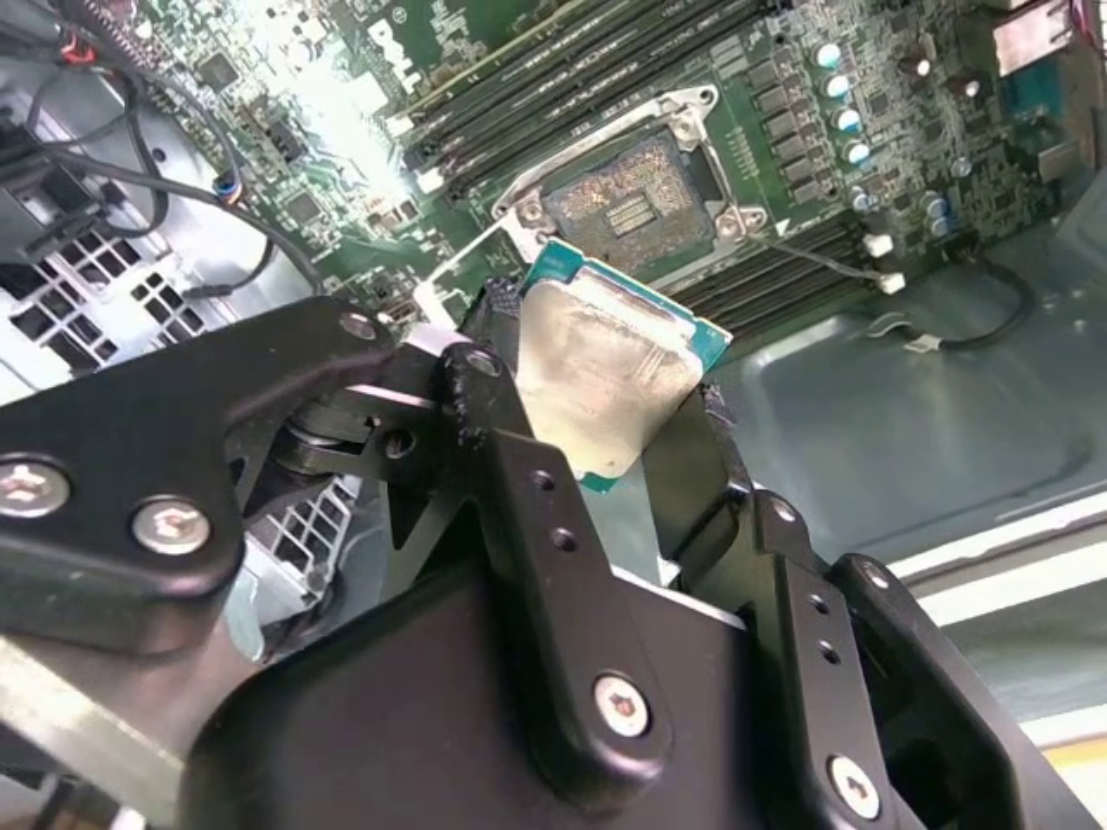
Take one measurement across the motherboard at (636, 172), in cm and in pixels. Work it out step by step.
Physical span ≈ 32.9 cm
Endpoints: (244, 172), (1073, 172)
Span in the image = 1073 - 244 = 829 px
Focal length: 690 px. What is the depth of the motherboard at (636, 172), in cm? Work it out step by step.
Depth = focal length · physical span / span in the image = 690 · 32.9 / 829 = 27.4 cm
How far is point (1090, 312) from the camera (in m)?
0.241
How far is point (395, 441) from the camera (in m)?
0.108
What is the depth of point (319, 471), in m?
0.100
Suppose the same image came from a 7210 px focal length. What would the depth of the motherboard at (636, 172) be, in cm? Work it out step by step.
Depth = focal length · physical span / span in the image = 7210 · 32.9 / 829 = 286.1 cm
